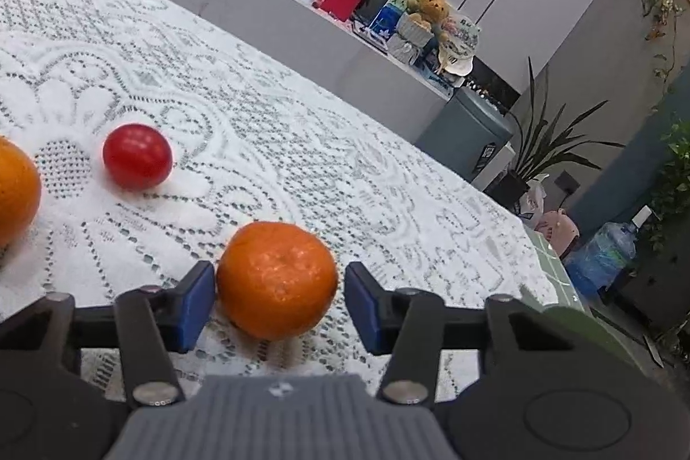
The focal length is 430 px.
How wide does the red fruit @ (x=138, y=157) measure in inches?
1.2 in
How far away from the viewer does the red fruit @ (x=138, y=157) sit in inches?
7.0 in
